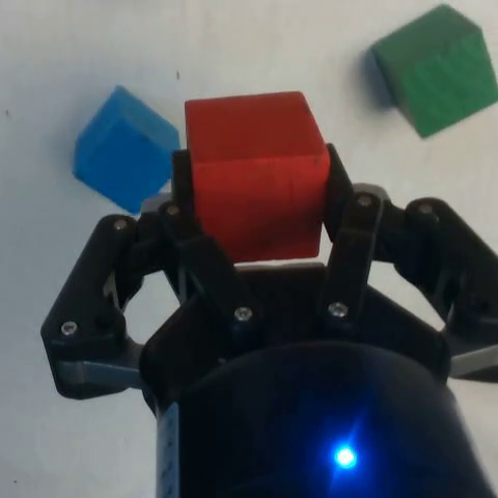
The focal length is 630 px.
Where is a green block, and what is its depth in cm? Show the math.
Location: (439, 70)
Edges: (414, 21), (464, 116)
Span in pixels = sqrt((464 - 414)^2 + (116 - 21)^2) = 107 px
Real span ≈ 6.6 cm
Distance = focal length * real span / span in pixels = 630 * 6.6 / 107 = 38.9 cm
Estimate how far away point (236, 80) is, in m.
0.406
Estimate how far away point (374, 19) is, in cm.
38.7
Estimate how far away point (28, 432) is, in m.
0.611
